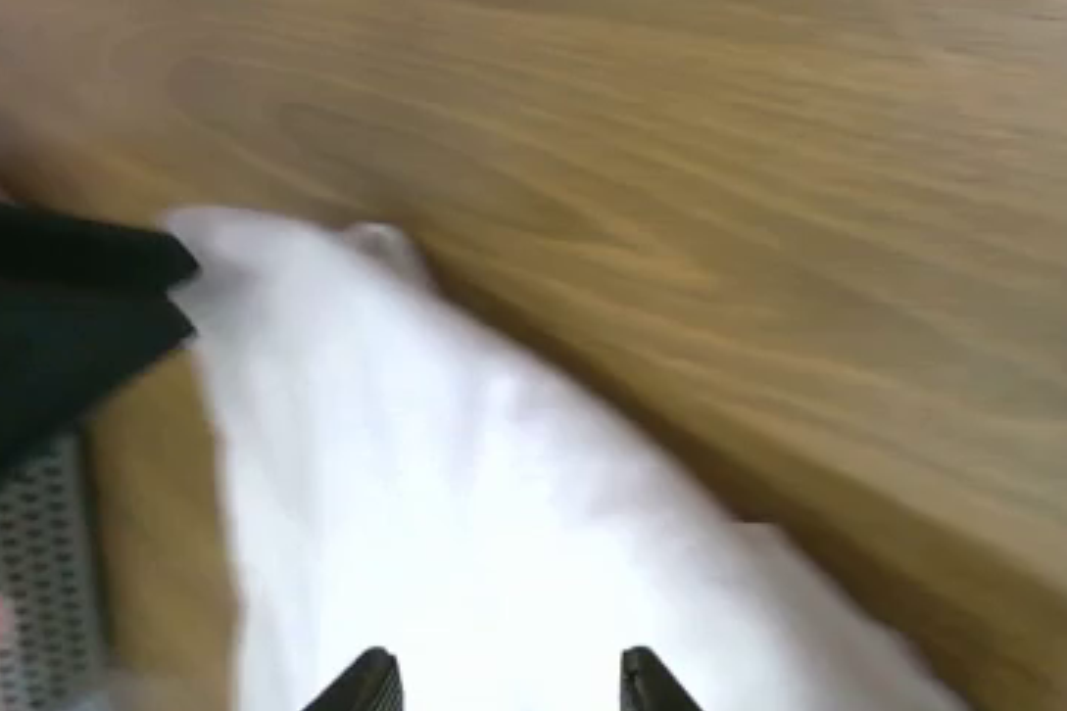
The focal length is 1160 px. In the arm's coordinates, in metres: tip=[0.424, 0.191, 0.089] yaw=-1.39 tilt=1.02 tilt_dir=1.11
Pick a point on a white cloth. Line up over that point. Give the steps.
White cloth: pixel (436, 500)
Going straight down, the gripper lands at: (891, 537)
Error right in the image: about -0.100 m
Error up in the image: about -0.012 m (measured parallel to the ground, though from here the point appears above the landing spot)
Image right, in the arm's axes = (cos(yaw), sin(yaw)) = (cos(-1.39), sin(-1.39)) = (0.180, -0.984)
Image up, in the arm's axes = (-sin(yaw), cos(yaw)) = (0.984, 0.180)
Move = error right * image right + error up * image up = -0.100 * (0.180, -0.984) + (-0.012) * (0.984, 0.180) = (-0.030, 0.096) m
Target = tip + move = (0.424, 0.191) + (-0.030, 0.096) = (0.394, 0.287) m
Distance to move = sqrt((-0.030)^2 + 0.096^2) = 0.101 m
Lined up already (within 0.02 m)? 0.101 >= 0.02, so no
